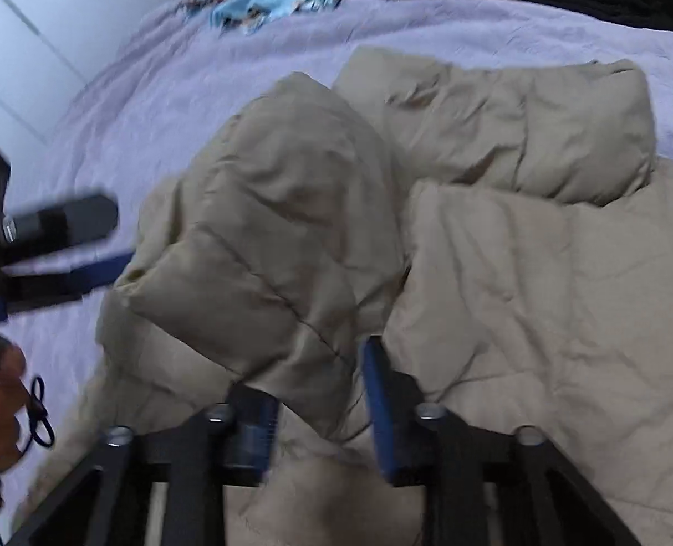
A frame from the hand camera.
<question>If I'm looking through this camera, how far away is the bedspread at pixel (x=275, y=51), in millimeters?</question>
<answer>Roughly 370 mm from the viewpoint.</answer>
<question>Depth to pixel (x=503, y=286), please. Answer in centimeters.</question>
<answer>Its depth is about 14.9 cm.</answer>
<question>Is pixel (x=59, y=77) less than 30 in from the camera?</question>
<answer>no</answer>
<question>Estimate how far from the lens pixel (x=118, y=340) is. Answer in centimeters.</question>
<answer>20.9 cm or so.</answer>
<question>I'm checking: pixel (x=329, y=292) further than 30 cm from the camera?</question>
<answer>no</answer>
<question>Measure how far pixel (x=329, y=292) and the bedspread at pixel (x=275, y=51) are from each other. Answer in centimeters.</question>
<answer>It comes to 38.3 cm.</answer>
